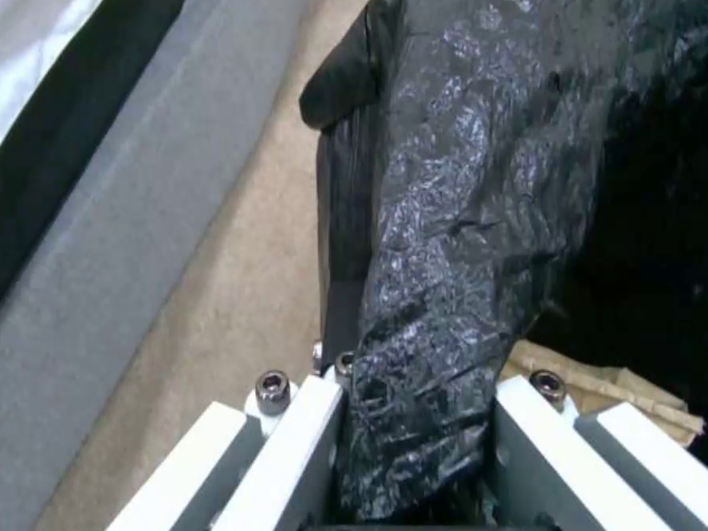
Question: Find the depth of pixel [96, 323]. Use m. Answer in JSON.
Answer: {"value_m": 0.394}

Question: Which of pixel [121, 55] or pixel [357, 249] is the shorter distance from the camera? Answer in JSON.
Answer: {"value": "pixel [357, 249]"}

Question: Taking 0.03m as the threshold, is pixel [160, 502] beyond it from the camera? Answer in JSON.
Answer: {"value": true}

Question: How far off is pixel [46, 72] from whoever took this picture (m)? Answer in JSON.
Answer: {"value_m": 0.274}

